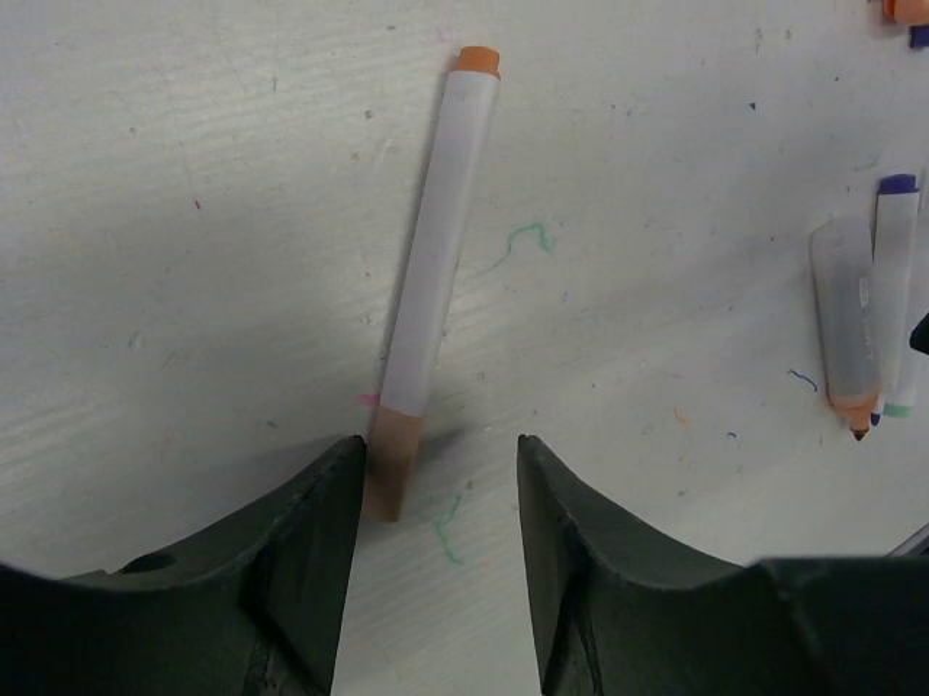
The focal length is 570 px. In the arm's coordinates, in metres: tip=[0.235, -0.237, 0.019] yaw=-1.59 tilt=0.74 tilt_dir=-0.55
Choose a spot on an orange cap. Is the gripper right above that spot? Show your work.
Orange cap: at (479, 58)
Spot straight below the gripper: (427, 432)
Offset right in the image ≈ 0.014 m
Offset up in the image ≈ 0.097 m
Image right, in the arm's axes = (cos(yaw), sin(yaw)) = (cos(-1.59), sin(-1.59)) = (-0.019, -1.000)
Image up, in the arm's axes = (-sin(yaw), cos(yaw)) = (1.000, -0.019)
Move = offset right · image right + offset up · image up = 0.014 · (-0.019, -1.000) + 0.097 · (1.000, -0.019) = (0.097, -0.016) m
Target = tip + move = (0.235, -0.237) + (0.097, -0.016) = (0.332, -0.253) m
Distance to move = √(0.097² + (-0.016)²) = 0.098 m
Lined up (within 0.02 m)? 0.098 ≥ 0.02, so no
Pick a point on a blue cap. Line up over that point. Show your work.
Blue cap: at (897, 184)
Spot straight below the gripper: (427, 432)
Offset right in the image ≈ 0.203 m
Offset up in the image ≈ 0.075 m
Image right, in the arm's axes = (cos(yaw), sin(yaw)) = (cos(-1.59), sin(-1.59)) = (-0.019, -1.000)
Image up, in the arm's axes = (-sin(yaw), cos(yaw)) = (1.000, -0.019)
Move = offset right · image right + offset up · image up = 0.203 · (-0.019, -1.000) + 0.075 · (1.000, -0.019) = (0.071, -0.204) m
Target = tip + move = (0.235, -0.237) + (0.071, -0.204) = (0.306, -0.441) m
Distance to move = √(0.071² + (-0.204)²) = 0.216 m
Lined up already (within 0.02 m)? 0.216 ≥ 0.02, so no
